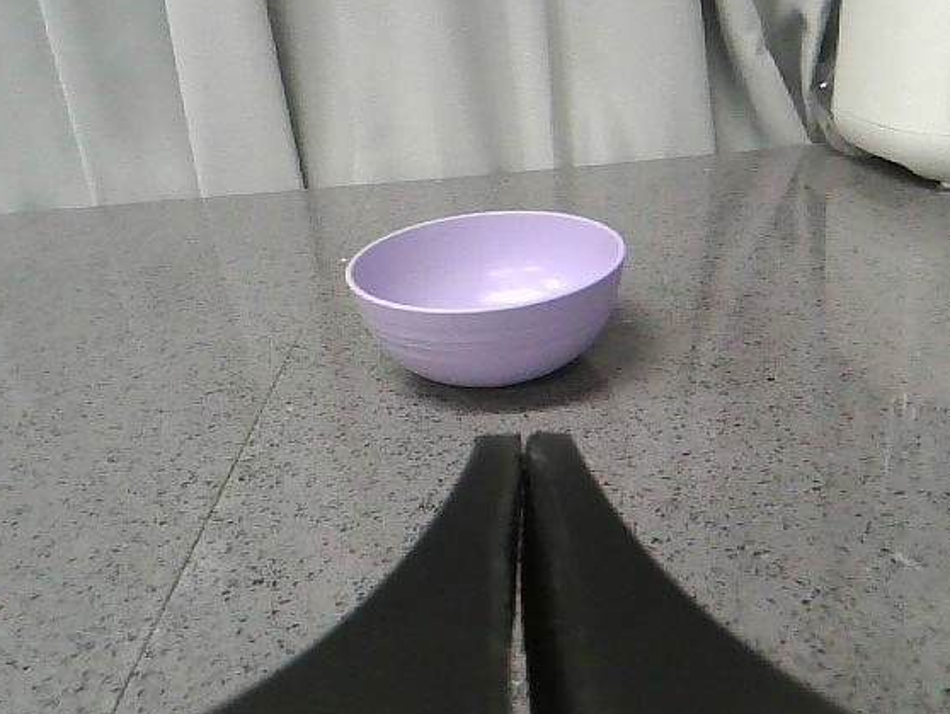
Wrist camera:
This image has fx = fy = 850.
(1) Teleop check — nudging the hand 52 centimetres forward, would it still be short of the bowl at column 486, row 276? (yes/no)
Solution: no
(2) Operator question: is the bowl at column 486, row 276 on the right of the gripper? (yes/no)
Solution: no
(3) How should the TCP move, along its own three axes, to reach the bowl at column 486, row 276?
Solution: left by 1.9 centimetres, then down by 9.1 centimetres, then forward by 33.2 centimetres
